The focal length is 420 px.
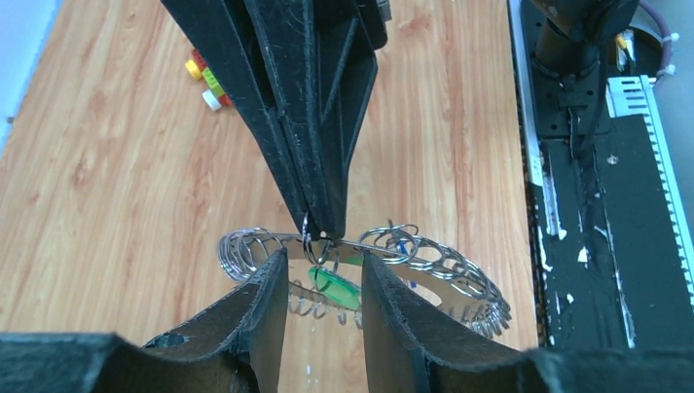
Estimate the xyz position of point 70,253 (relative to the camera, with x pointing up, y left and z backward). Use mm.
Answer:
(-71, 345, -504)

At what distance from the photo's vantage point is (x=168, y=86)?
58.6cm

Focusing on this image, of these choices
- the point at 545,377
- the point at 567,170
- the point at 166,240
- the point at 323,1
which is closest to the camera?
the point at 545,377

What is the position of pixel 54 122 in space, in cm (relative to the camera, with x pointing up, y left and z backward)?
(11.0, 43.0, -59.8)

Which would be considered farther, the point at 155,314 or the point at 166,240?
the point at 166,240

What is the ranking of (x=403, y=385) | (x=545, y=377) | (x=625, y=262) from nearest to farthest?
(x=545, y=377) → (x=403, y=385) → (x=625, y=262)

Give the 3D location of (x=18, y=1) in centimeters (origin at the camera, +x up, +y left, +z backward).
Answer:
(31.4, 52.7, -65.7)

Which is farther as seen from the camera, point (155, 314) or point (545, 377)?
point (155, 314)

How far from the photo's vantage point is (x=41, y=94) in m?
0.63

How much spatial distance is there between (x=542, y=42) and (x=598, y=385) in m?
0.50

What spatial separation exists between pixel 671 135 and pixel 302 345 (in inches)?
16.90

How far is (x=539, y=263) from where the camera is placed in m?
0.42

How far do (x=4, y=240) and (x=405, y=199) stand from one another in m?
0.52

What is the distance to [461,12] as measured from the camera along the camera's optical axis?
54.8cm

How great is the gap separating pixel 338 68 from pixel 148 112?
20.03 inches

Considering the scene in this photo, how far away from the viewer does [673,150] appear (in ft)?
1.42

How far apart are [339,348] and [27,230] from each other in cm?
44.3

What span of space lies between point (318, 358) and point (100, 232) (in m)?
0.32

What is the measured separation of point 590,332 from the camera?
0.38 metres

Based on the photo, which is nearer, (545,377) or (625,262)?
(545,377)

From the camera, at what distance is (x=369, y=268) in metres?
0.13

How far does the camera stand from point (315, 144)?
0.433ft

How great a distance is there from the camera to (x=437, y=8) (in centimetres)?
55.7
